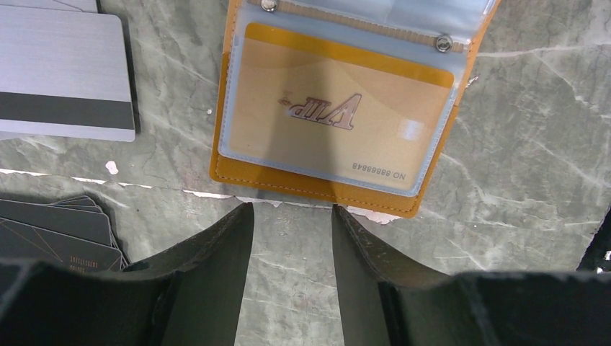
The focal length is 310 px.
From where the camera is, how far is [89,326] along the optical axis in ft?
0.14

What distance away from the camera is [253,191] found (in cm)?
15.9

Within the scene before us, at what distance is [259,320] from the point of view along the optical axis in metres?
0.19

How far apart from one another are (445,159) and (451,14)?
6.4 centimetres

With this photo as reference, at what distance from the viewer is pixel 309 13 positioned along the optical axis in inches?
4.77

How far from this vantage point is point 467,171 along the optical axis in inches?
5.99

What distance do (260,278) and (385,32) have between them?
142 mm

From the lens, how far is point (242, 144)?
0.451ft

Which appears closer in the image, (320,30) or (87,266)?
(320,30)

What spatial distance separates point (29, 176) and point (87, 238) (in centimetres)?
4.3

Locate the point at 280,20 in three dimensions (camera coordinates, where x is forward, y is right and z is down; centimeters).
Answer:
(12.2, -0.9, -6.1)

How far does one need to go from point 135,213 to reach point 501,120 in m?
0.19

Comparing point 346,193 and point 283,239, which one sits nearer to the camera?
point 346,193

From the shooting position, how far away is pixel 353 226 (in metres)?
0.11

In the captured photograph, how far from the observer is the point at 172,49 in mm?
135

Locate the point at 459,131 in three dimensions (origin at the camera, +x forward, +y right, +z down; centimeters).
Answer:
(14.5, 7.2, -2.0)

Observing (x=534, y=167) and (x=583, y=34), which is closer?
(x=583, y=34)

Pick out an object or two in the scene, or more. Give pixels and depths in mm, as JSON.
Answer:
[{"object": "orange-tan VIP card", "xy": [339, 119], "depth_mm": 132}]
